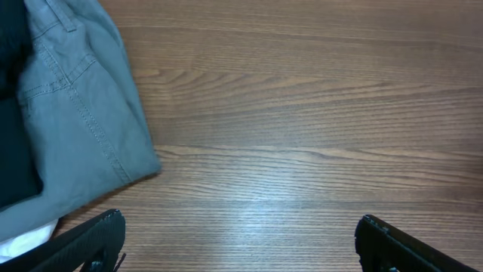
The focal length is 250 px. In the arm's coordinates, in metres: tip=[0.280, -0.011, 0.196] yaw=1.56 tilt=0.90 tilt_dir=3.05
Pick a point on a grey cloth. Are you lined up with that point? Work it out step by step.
Grey cloth: pixel (84, 120)
Where the gripper would land, going straight down: (222, 241)
Error right in the picture ≈ -0.150 m
Error up in the picture ≈ 0.112 m
Picture right, in the arm's axes = (cos(yaw), sin(yaw)) = (cos(1.56), sin(1.56)) = (0.011, 1.000)
Picture up, in the arm's axes = (-sin(yaw), cos(yaw)) = (-1.000, 0.011)
Move = error right × picture right + error up × picture up = -0.150 × (0.011, 1.000) + 0.112 × (-1.000, 0.011) = (-0.114, -0.149) m
Target = tip + move = (0.280, -0.011) + (-0.114, -0.149) = (0.166, -0.160) m
Distance to move = √((-0.114)² + (-0.149)²) = 0.188 m
Lined up (within 0.02 m)? 0.188 ≥ 0.02, so no
